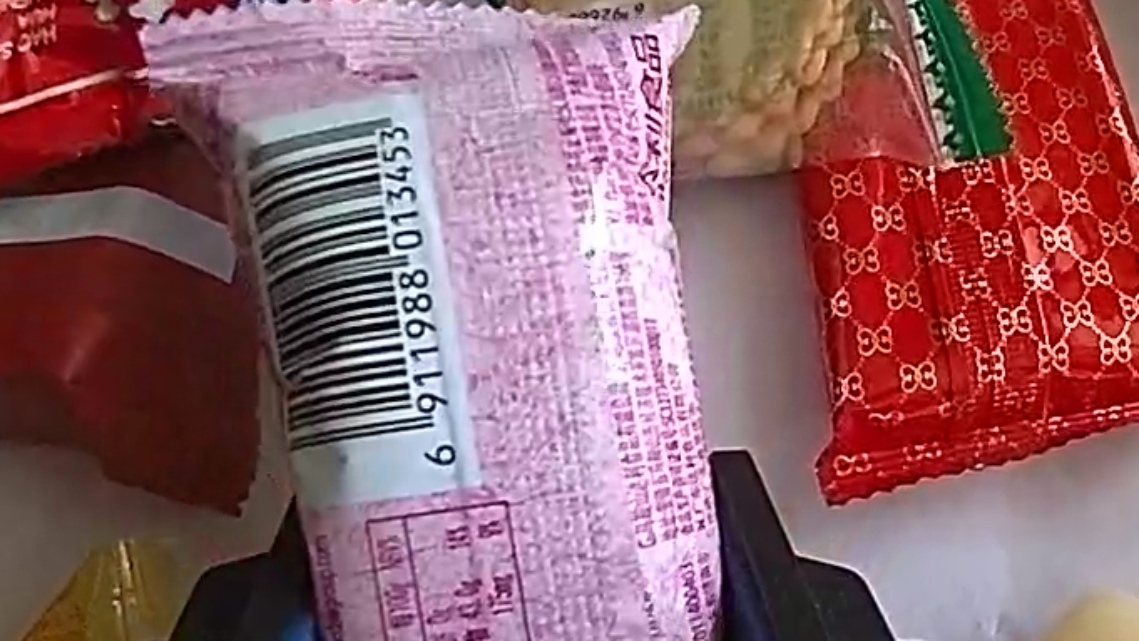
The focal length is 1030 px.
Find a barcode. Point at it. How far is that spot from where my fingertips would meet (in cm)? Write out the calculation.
Where the fingertips would meet: at (524, 491), depth ≈ 12.9 cm
Barcode: at (343, 215), depth ≈ 9.6 cm
Forward = object depth - fingertip depth = 9.6 - 12.9 = -3.3 cm
Right of the fingertips ≈ -1.7 cm
Down from the fingertips ≈ -3.6 cm
Total distance = √(forward² + right² + down²) = √((-3.3)² + (-1.7)² + (-3.6)²) = 5.2 cm
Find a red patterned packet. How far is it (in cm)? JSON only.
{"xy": [1002, 307], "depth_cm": 12.4}
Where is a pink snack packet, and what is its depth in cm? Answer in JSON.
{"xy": [445, 184], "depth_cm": 9.6}
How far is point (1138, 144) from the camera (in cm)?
13.3
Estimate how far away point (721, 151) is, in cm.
13.6
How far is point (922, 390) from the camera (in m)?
0.122
